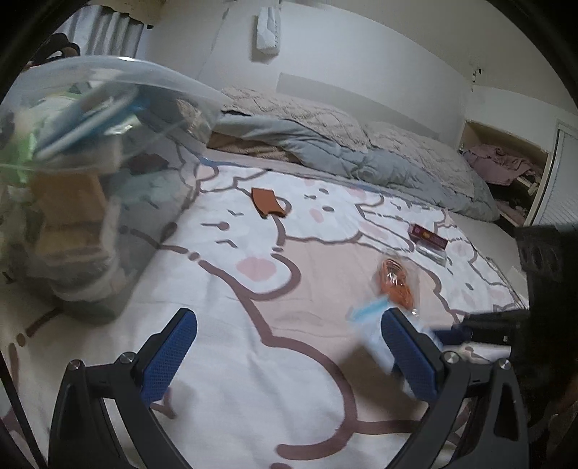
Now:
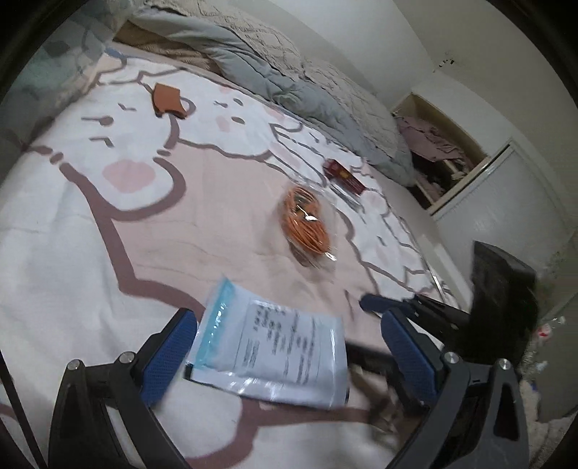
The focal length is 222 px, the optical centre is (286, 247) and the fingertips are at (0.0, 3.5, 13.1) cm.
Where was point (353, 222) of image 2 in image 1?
[439, 276]
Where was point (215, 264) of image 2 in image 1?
[329, 325]
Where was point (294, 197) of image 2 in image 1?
[386, 267]
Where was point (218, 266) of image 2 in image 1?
[331, 327]
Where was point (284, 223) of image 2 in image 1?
[379, 290]
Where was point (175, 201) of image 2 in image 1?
[295, 285]
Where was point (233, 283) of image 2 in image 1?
[344, 337]
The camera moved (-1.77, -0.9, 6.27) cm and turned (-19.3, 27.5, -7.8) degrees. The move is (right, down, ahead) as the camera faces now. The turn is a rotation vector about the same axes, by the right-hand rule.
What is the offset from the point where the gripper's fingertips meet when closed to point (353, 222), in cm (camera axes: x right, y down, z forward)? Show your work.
In image 1: (439, 276)
Lens distortion: too large to triangulate
Estimated depth ≈ 35.2 cm
Right of the camera ≈ 11.0 cm
Down from the camera ≈ -4.1 cm
Offset = (right, down, depth) - fingertips = (11.0, -4.1, 35.2) - (0.0, 3.5, 13.1) = (11.0, -7.6, 22.1) cm
Between the fingers? no
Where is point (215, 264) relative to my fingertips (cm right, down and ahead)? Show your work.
In image 1: (329, 325)
Lens distortion: too large to triangulate
Estimated depth ≈ 14.4 cm
Right of the camera ≈ -4.8 cm
Down from the camera ≈ 1.2 cm
Offset = (right, down, depth) - fingertips = (-4.8, 1.2, 14.4) - (0.0, 3.5, 13.1) = (-4.8, -2.3, 1.3) cm
Between the fingers? no
